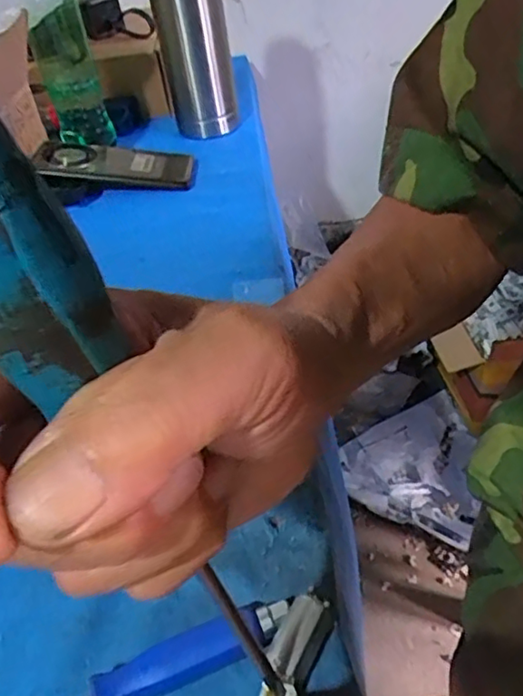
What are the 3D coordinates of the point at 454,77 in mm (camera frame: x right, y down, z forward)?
(104, -146, 313)

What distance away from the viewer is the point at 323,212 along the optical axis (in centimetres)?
113.6

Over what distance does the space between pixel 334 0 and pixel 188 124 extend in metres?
0.389

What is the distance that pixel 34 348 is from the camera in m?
0.125

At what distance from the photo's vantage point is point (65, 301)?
0.406ft

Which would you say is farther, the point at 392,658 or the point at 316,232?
the point at 316,232

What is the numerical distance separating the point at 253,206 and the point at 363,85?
1.794 feet

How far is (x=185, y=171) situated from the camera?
670 millimetres

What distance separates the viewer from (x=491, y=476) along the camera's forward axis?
1.249 feet

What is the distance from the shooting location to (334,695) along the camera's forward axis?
0.263 m

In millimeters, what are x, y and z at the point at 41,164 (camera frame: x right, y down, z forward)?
(-226, -189, 625)

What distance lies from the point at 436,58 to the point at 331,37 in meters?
0.714

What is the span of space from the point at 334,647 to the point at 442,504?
0.778m

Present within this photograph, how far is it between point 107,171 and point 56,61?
0.617ft

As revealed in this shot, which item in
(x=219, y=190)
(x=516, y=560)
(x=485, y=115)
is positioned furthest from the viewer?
(x=219, y=190)

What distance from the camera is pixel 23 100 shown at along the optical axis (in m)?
0.603

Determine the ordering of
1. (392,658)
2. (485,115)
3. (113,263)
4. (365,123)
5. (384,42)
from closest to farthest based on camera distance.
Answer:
(485,115) < (113,263) < (392,658) < (384,42) < (365,123)

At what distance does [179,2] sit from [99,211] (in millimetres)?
239

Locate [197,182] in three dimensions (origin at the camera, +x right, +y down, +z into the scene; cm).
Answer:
(-6.7, -17.5, 63.3)

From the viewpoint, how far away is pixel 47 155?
0.634 m

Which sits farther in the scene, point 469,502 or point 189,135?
point 469,502

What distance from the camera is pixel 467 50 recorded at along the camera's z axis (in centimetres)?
30.1

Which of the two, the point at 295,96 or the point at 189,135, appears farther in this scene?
the point at 295,96
